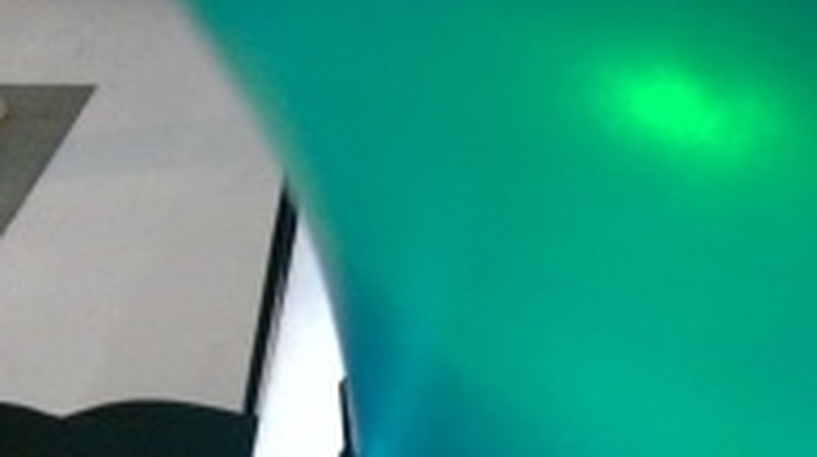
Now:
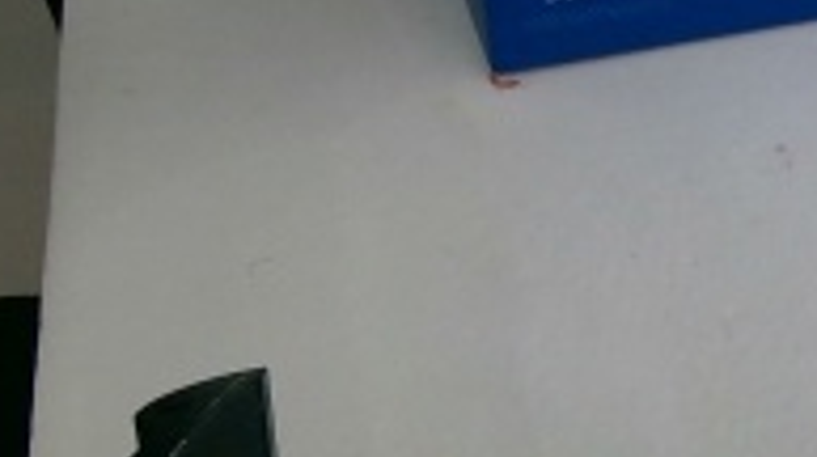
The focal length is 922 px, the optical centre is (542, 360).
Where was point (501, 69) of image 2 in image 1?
hidden
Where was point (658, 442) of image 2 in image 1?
out of view
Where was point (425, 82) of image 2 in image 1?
hidden
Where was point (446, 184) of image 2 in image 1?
hidden
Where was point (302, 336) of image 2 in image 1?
out of view
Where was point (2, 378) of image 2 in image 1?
out of view
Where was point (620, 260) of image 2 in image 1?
out of view
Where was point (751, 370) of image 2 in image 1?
out of view
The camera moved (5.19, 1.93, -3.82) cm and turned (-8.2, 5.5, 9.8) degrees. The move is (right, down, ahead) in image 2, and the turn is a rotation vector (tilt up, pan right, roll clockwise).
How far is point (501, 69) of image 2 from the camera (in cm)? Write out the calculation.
Match in image 1: hidden, so can't triangulate
Depth by eye: about 30.2 cm
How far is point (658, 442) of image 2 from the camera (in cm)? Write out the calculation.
Match in image 1: out of view, so can't triangulate
Depth by eye: about 22.7 cm
